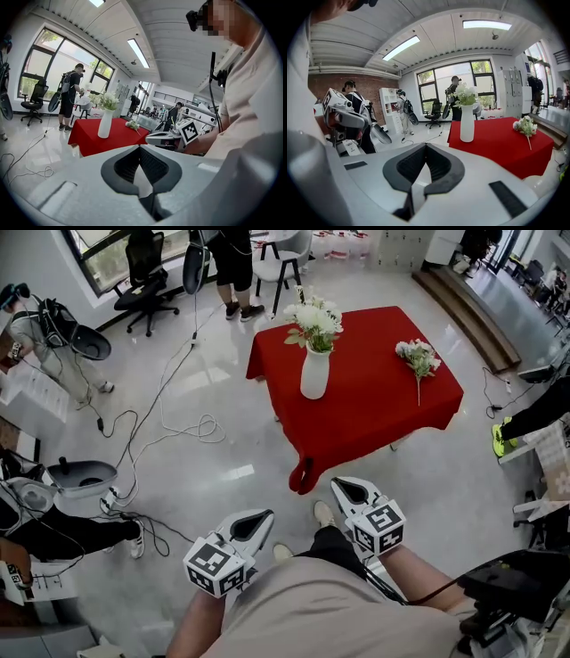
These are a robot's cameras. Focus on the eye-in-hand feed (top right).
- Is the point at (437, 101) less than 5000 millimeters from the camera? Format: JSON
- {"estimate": true}
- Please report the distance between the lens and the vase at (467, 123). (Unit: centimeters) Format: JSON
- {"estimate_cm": 35.7}
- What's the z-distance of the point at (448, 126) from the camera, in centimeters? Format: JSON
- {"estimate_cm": 251.9}
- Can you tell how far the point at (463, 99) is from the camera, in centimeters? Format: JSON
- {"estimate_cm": 36.5}
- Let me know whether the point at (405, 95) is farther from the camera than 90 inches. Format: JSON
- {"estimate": true}
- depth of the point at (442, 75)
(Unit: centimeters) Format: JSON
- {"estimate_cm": 291.3}
